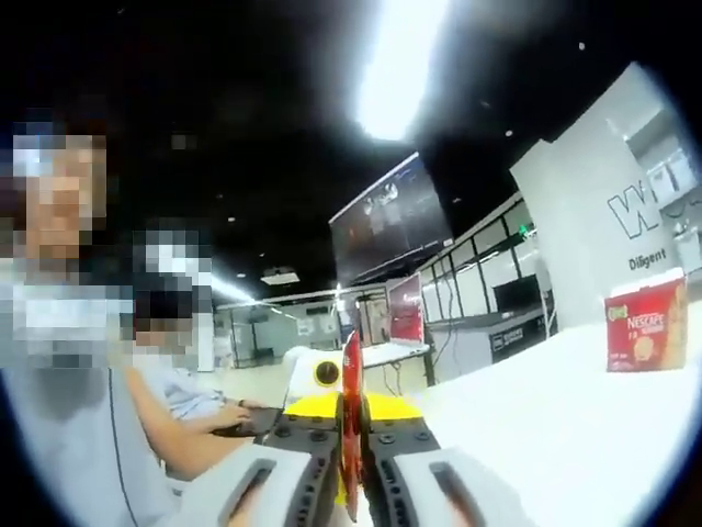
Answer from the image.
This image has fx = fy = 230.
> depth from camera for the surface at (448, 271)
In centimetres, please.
approximately 524.8 centimetres
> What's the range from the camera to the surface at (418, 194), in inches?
approximately 27.6 inches
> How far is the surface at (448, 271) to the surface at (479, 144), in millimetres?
approximately 3645 millimetres
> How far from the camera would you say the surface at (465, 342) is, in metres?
approximately 2.274 metres
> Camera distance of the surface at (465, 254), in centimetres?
approximately 465.6 centimetres
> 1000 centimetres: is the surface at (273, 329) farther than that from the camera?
no
